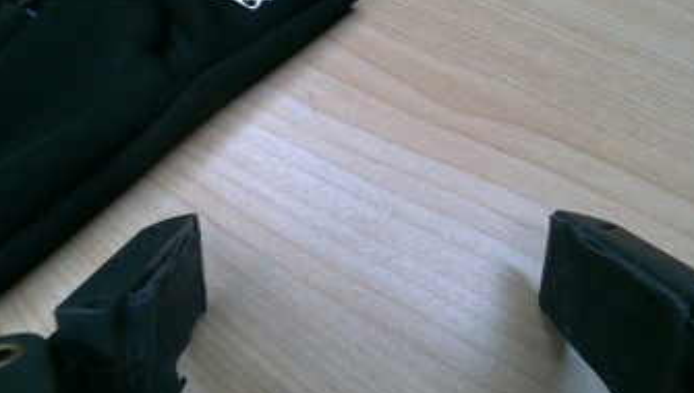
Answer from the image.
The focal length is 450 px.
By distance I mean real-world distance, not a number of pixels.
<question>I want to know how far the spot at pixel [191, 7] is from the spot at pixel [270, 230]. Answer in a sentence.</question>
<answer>The distance from the spot at pixel [191, 7] to the spot at pixel [270, 230] is 7.2 centimeters.</answer>
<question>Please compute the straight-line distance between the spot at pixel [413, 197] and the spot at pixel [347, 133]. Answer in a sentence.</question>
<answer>Between the spot at pixel [413, 197] and the spot at pixel [347, 133], the distance is 2.7 centimeters.</answer>
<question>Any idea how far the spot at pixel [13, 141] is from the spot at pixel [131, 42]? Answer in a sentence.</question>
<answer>The real-world distance between the spot at pixel [13, 141] and the spot at pixel [131, 42] is approximately 4.1 centimeters.</answer>
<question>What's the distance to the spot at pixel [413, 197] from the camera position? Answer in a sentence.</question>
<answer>Measured from the camera, the spot at pixel [413, 197] is 11.8 centimeters away.</answer>
